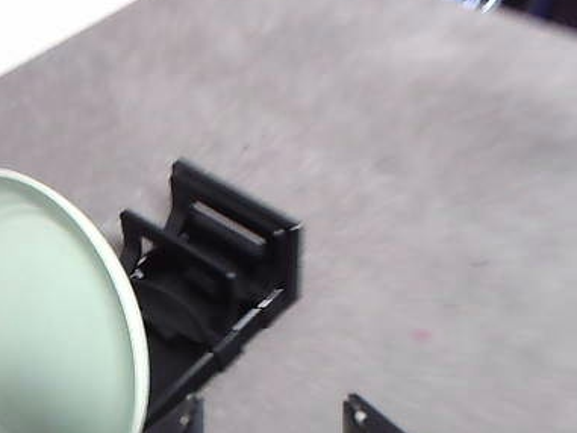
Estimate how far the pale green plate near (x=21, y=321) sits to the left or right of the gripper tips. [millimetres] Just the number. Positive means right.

-151

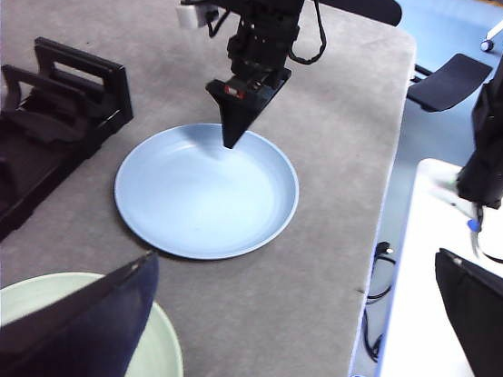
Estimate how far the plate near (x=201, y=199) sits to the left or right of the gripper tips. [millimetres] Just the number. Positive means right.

-111

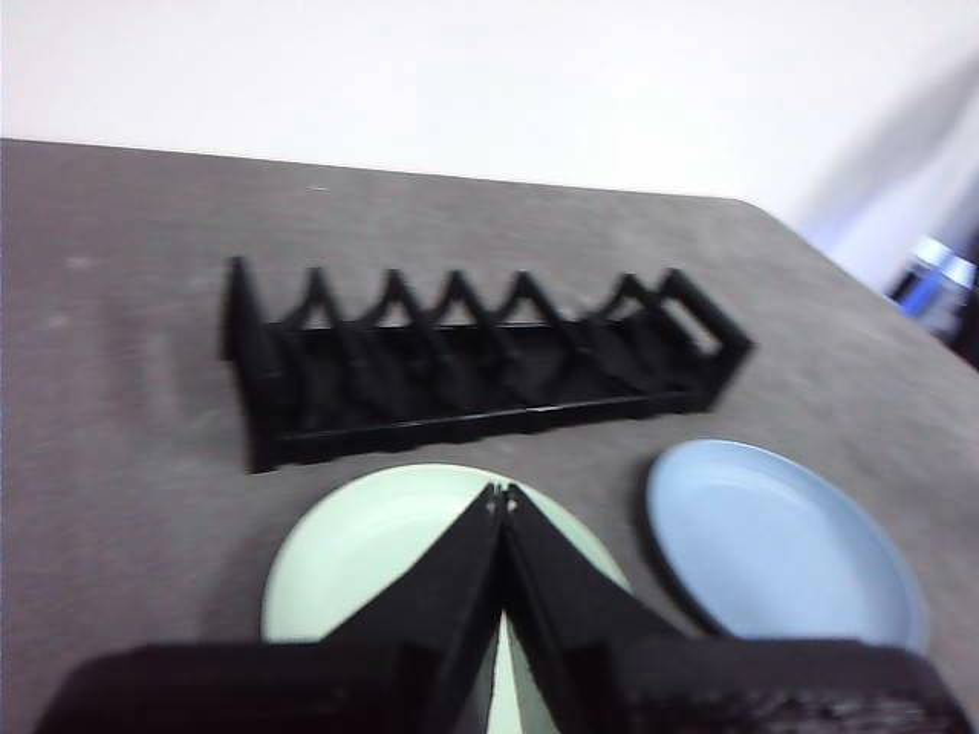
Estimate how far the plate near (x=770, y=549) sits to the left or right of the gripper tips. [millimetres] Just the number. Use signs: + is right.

+195

